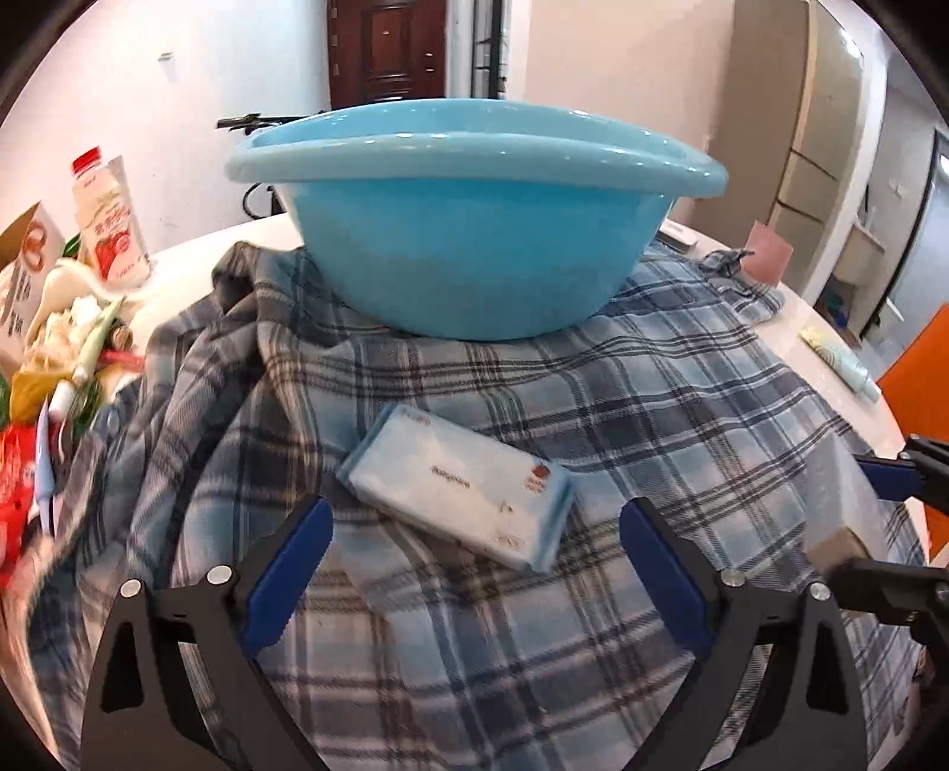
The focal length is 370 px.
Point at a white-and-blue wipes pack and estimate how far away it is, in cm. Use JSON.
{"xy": [457, 487], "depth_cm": 12.7}
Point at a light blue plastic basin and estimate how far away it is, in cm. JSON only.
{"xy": [481, 238], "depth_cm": 12.7}
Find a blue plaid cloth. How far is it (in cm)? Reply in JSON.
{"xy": [653, 427], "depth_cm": 16.9}
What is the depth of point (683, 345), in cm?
21.0
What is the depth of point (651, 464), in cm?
15.7
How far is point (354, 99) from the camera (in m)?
2.585
